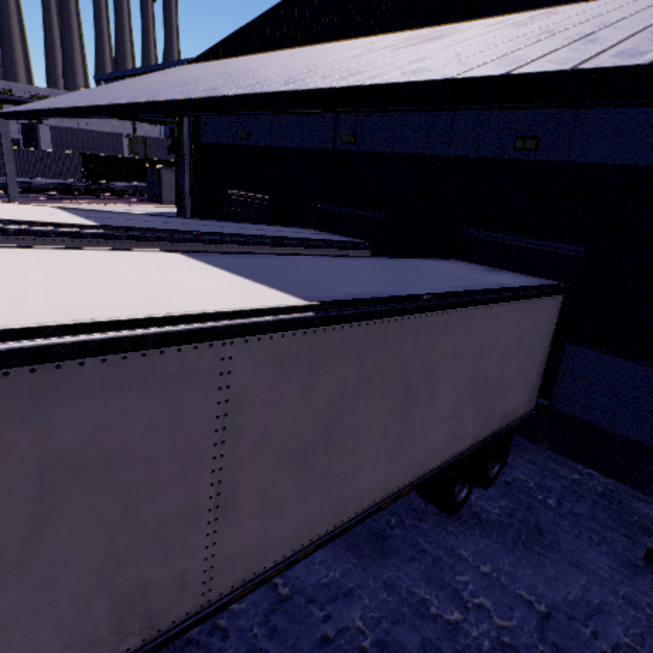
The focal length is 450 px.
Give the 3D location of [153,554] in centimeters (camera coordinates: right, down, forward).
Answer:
(-129, 172, 361)

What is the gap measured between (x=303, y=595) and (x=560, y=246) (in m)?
7.78

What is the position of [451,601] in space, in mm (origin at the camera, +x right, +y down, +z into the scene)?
(1726, 3737, 6173)

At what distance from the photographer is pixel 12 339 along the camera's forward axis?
2591 mm

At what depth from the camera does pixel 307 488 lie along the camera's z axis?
4690 mm

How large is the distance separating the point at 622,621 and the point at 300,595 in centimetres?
443

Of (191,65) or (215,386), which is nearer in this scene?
(215,386)

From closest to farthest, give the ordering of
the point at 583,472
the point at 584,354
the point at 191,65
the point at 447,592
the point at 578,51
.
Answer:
1. the point at 578,51
2. the point at 447,592
3. the point at 584,354
4. the point at 583,472
5. the point at 191,65

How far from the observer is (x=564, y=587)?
653cm

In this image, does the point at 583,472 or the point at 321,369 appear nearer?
the point at 321,369

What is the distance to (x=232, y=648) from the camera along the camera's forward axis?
5.39m

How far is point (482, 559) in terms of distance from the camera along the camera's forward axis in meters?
6.94

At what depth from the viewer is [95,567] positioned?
3.31 meters

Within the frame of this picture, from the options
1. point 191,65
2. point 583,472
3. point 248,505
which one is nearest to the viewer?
point 248,505

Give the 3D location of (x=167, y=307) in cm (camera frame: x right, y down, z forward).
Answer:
(-113, -14, 337)

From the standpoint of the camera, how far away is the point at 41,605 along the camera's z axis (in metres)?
3.12

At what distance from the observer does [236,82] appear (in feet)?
22.7

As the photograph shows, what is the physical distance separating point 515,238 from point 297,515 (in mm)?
7630

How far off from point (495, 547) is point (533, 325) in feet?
12.5

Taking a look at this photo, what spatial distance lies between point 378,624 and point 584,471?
6.28m

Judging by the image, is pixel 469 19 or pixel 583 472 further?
pixel 583 472

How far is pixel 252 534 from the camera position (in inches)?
170

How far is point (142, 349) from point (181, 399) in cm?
52
